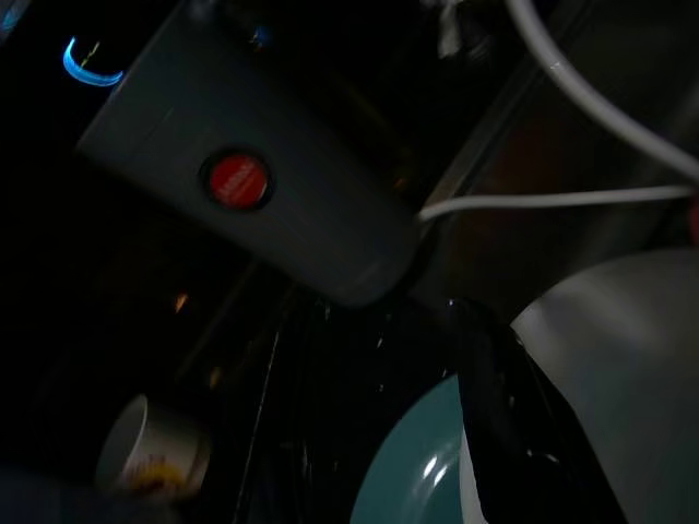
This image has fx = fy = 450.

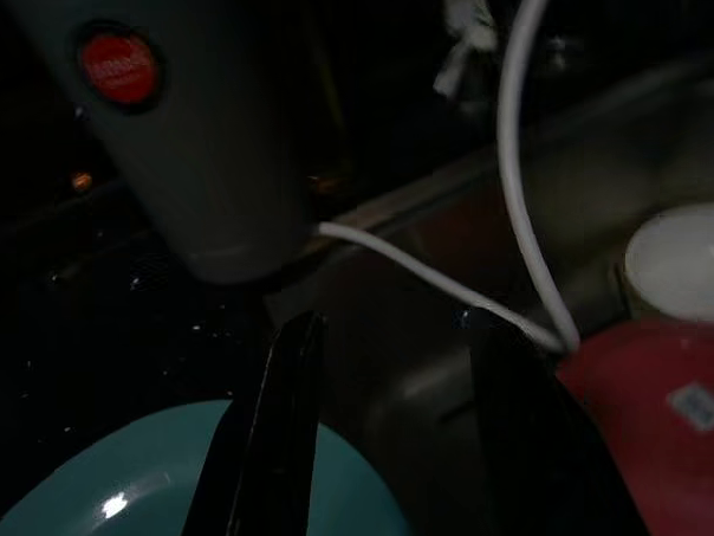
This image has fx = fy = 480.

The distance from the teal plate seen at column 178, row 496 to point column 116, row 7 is 232 millimeters.
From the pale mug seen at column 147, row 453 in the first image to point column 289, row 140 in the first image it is 280 millimeters.
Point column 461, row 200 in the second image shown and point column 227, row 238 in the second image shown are 199 millimeters apart.
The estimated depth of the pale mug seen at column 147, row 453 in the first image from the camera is 365 millimeters.
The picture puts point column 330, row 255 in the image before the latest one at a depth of 324 millimeters.
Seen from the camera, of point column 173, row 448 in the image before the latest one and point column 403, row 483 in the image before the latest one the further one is point column 173, row 448 in the image before the latest one.
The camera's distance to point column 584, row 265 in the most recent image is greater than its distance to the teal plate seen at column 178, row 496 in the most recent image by 278 millimeters.
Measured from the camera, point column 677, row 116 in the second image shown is 445 millimeters away.
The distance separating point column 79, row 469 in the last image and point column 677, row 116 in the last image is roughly 534 millimeters.
